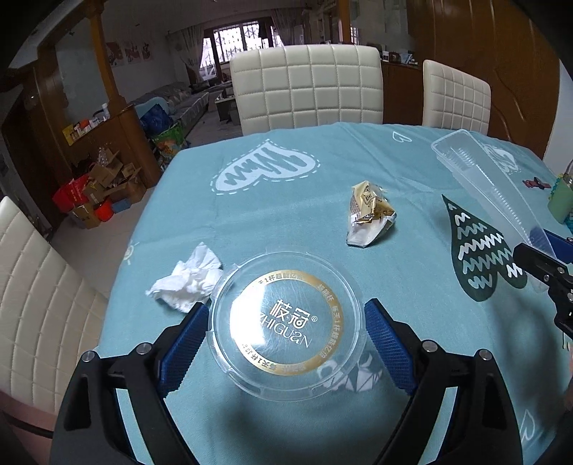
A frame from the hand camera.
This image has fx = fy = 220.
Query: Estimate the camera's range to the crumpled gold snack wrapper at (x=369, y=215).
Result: ~20.5 centimetres
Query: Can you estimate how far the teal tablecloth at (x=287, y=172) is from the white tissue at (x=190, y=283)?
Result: ~21.5 centimetres
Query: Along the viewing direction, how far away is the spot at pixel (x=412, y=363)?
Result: ~6.1 centimetres
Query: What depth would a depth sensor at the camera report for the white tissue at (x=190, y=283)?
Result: ~17.5 centimetres
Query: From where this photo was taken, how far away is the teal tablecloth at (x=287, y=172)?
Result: ~31.5 centimetres
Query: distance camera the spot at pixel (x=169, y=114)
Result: ~212.8 centimetres
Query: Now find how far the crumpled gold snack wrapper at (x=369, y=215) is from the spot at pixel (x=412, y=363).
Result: ~16.5 centimetres
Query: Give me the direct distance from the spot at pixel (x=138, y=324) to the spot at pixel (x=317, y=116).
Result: ~59.1 centimetres
